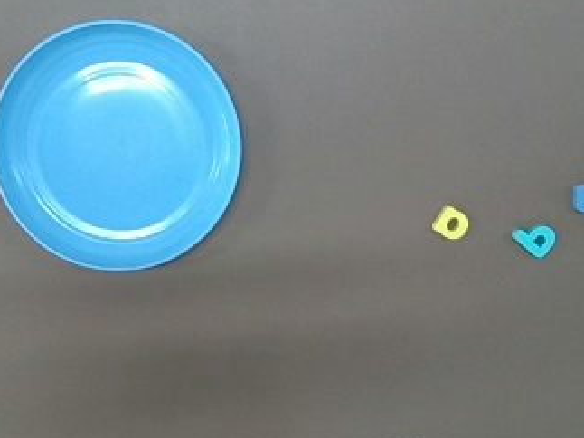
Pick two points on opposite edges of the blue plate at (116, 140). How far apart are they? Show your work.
Physical span ≈ 19.7 cm
Edge pixels: (115, 20), (115, 270)
Apparent span = 270 − 20 = 250 px
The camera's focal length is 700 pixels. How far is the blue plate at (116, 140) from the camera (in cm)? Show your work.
Distance = focal length × physical span / apparent span = 700 × 19.7 / 250 = 55.2 cm
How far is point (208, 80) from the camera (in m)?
0.55
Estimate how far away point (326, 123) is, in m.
0.57
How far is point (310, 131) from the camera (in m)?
0.57
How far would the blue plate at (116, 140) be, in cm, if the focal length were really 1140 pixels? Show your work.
Distance = focal length × physical span / apparent span = 1140 × 19.7 / 250 = 89.8 cm
